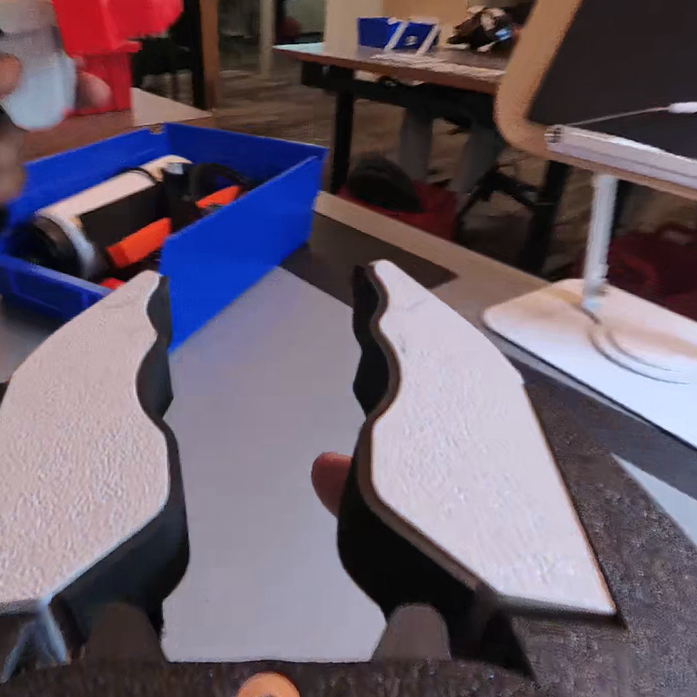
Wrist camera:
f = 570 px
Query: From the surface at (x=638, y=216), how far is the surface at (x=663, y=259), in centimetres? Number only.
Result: 47.6
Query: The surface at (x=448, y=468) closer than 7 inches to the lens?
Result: Yes.
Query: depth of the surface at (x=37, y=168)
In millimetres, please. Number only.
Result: 472
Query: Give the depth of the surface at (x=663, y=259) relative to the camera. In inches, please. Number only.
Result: 77.3
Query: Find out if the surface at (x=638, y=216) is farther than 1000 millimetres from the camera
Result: Yes.
